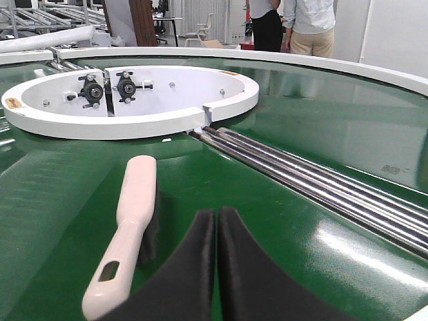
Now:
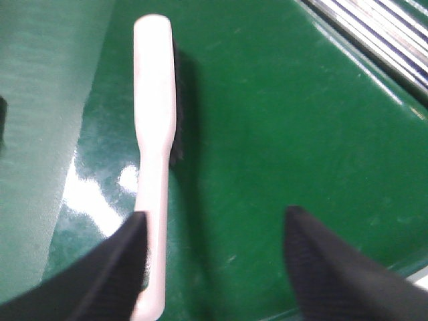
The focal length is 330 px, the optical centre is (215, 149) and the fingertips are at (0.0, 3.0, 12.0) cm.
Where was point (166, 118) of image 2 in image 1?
[145, 204]
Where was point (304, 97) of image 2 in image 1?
[265, 219]
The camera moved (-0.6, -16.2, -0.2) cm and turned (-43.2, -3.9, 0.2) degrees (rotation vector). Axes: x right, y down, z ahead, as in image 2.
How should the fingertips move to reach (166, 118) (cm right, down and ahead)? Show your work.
In image 1: (145, 204)
Lens distortion: small
Without the rotation = (145, 204) rotated by (43.2, 3.9, -0.2) degrees = (158, -70)
Parallax in y = -70 - 118 = -188 px
Pixels from centre = -70 - 149 = -219 px
Depth = (focal length · move down - pixels from centre · move ahead) / parallax = (330 · (-16.2) - (-219) · (-0.2)) / (-188) = (-5346 - 43.8) / (-188) = -5389.8 / (-188) = 28.7 cm
Right of the camera = (x - centre x) · depth / focal length = (166 - 215) · 28.7 / 330 = -4.3 cm
Down from the camera = (y - centre y) · depth / focal length = (118 - 149) · 28.7 / 330 = -2.7 cm
Offset = (right, down, depth) - fingertips = (-4.3, -2.7, 28.7) - (0.0, 3.0, 12.0) = (-4.3, -5.7, 16.7) cm
Between the fingers? no
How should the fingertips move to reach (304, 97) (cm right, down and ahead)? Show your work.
In image 1: (265, 219)
Lens distortion: small
Without the rotation = (265, 219) rotated by (43.2, 3.9, -0.2) degrees = (298, -52)
Parallax in y = -52 - 97 = -149 px
Pixels from centre = -52 - 149 = -201 px
Depth = (focal length · move down - pixels from centre · move ahead) / parallax = (330 · (-16.2) - (-201) · (-0.2)) / (-149) = (-5346 - 40.2) / (-149) = -5386.2 / (-149) = 36.1 cm
Right of the camera = (x - centre x) · depth / focal length = (304 - 215) · 36.1 / 330 = 9.7 cm
Down from the camera = (y - centre y) · depth / focal length = (97 - 149) · 36.1 / 330 = -5.7 cm
Offset = (right, down, depth) - fingertips = (9.7, -5.7, 36.1) - (0.0, 3.0, 12.0) = (9.7, -8.7, 24.1) cm
Between the fingers? no
